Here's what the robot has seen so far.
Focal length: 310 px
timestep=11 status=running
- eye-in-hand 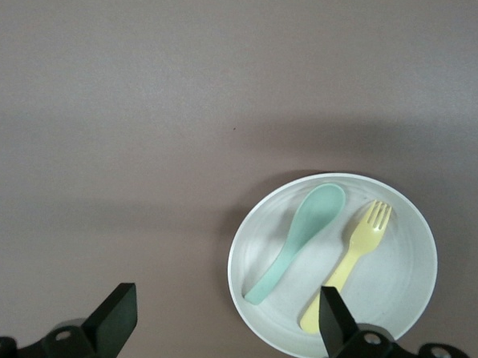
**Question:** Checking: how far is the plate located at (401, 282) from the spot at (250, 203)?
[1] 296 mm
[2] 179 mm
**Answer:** 2

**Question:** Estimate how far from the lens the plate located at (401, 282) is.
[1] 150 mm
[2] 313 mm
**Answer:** 2

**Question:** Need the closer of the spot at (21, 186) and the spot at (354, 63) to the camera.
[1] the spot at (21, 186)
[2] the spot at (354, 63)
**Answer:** 2

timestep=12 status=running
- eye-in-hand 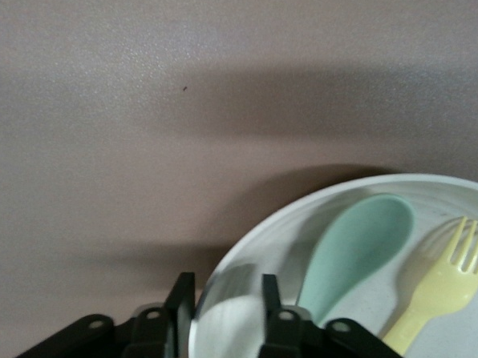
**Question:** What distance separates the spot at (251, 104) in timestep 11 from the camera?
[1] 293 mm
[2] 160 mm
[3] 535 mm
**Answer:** 1

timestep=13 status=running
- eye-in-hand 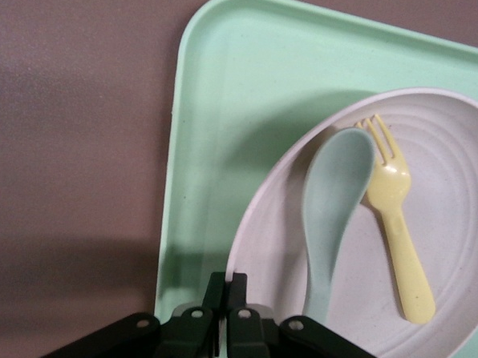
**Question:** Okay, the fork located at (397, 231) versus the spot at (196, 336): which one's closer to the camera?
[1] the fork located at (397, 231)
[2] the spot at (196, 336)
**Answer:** 2

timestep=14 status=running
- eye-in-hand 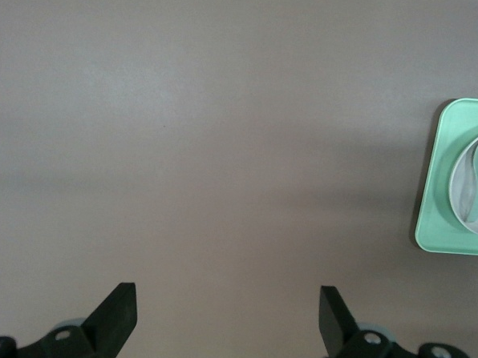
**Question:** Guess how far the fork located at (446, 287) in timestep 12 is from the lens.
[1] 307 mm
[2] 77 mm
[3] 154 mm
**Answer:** 3

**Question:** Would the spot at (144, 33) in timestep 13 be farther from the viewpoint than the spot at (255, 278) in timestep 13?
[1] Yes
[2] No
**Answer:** 2

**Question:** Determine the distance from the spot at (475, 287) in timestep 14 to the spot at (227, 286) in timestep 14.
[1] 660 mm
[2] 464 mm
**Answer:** 2

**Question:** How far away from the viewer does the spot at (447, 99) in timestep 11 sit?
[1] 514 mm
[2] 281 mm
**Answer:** 2

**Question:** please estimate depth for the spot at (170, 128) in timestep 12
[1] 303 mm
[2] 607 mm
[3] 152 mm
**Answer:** 3

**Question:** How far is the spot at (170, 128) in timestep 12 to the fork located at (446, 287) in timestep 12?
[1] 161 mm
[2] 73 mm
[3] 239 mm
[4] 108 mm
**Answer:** 1

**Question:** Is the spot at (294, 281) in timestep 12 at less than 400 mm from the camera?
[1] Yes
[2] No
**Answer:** 1

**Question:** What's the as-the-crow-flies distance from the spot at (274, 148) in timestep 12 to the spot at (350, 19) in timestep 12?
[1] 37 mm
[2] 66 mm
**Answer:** 2

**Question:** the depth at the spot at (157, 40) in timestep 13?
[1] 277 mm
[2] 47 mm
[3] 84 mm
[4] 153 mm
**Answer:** 4

